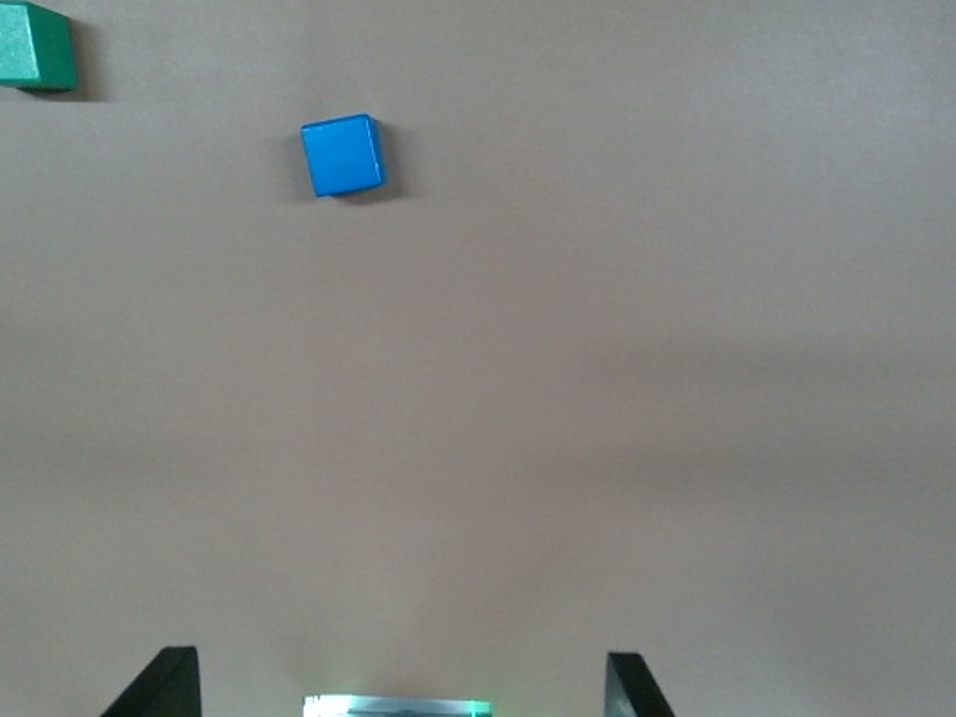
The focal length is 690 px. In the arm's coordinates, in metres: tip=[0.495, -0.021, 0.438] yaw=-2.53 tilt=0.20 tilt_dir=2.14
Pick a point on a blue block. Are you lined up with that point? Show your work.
Blue block: at (342, 145)
Spot straight below the gripper: (442, 322)
Error right in the image: about -0.067 m
Error up in the image: about 0.138 m
Image right, in the arm's axes = (cos(yaw), sin(yaw)) = (cos(-2.53), sin(-2.53)) = (-0.819, -0.574)
Image up, in the arm's axes = (-sin(yaw), cos(yaw)) = (0.574, -0.819)
Move = error right * image right + error up * image up = -0.067 * (-0.819, -0.574) + 0.138 * (0.574, -0.819) = (0.134, -0.075) m
New position = tip + move = (0.495, -0.021) + (0.134, -0.075) = (0.629, -0.096) m
Distance to move = sqrt(0.134^2 + (-0.075)^2) = 0.154 m
Lined up (within 0.02 m)? 0.154 >= 0.02, so no
